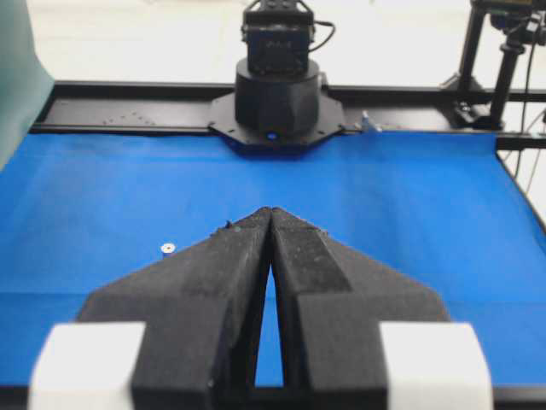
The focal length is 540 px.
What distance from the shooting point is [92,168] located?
0.666 m

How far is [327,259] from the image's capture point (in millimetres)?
83

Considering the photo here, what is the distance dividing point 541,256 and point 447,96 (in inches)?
15.08

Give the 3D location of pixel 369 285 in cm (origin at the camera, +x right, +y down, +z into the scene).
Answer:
(1.4, 1.1, 6.9)

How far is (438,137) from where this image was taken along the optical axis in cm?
75.3

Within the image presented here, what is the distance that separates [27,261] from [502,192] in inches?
21.60

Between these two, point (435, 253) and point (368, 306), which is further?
point (435, 253)

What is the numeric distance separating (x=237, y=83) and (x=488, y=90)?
43.1 centimetres

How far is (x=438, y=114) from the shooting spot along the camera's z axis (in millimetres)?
840

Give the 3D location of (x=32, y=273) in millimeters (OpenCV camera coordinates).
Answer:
(-217, 68, 509)

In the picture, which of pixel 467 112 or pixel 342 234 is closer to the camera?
pixel 342 234

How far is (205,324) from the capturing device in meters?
0.060

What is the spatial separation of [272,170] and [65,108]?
1.124ft

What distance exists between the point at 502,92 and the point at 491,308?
436 mm

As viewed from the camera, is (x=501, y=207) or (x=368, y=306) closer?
(x=368, y=306)

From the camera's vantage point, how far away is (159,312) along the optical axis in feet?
0.201

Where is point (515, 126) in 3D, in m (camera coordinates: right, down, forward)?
(0.381, -0.113, 0.816)

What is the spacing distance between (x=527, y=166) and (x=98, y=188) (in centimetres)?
59.7

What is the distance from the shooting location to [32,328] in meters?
0.454

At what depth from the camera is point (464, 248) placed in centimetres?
58.4

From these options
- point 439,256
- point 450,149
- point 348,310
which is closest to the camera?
point 348,310

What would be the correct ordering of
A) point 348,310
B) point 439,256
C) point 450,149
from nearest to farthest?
point 348,310
point 439,256
point 450,149

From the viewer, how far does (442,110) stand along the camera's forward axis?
0.851 metres
